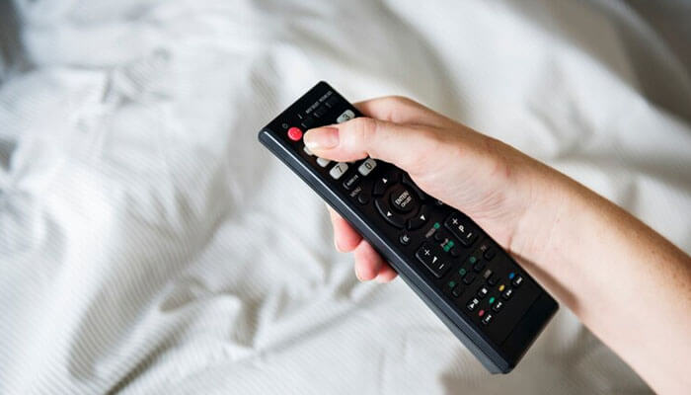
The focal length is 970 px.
I'm curious how wide the black remote control at (419,239) is. (in centimeters)
4.5 cm.
How long is the black remote control at (419,239) physically (centimeters)?
18.5 cm.
Tell me how far into the scene the black remote control at (419,239) sits, measured from the camera. (in centimeters)
53.5 cm.
